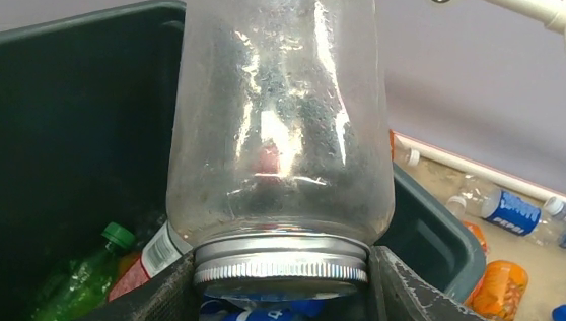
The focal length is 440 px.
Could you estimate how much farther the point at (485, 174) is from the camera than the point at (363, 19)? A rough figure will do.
0.65 metres.
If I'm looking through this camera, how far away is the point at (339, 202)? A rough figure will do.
0.12 metres.
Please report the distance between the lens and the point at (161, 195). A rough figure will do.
0.49 metres.
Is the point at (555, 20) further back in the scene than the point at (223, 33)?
Yep.
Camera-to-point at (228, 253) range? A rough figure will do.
0.12 metres.
